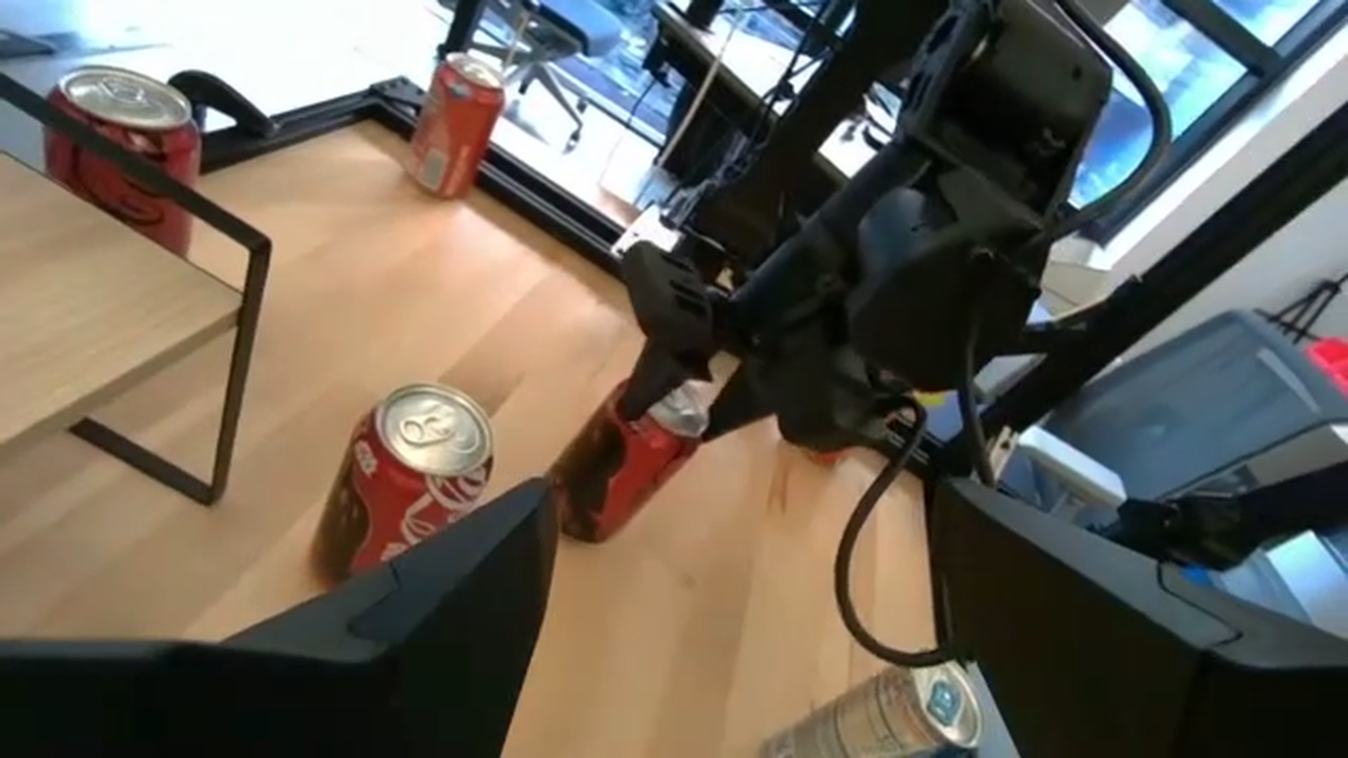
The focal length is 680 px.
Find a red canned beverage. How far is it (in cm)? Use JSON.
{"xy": [624, 455], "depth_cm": 41.1}
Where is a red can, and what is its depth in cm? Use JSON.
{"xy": [137, 112], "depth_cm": 35.3}
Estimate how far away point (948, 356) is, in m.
0.264
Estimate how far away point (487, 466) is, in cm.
32.3
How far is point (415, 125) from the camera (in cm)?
69.8
